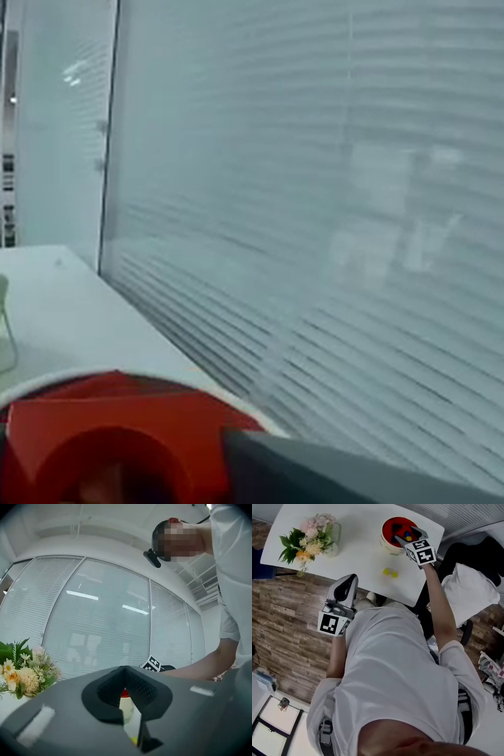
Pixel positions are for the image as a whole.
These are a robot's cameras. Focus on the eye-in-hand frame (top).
Q: how far is the red arch block located at (116,441) from pixel (103,133) in real life
Report lengths in inches.
A: 30.2
Q: what's the real distance pixel (50,44) to pixel (256,84)
Report lengths in inches.
A: 40.1
Q: Does pixel (103,133) appear deeper in the image than pixel (50,44)? Answer yes or no.
A: No
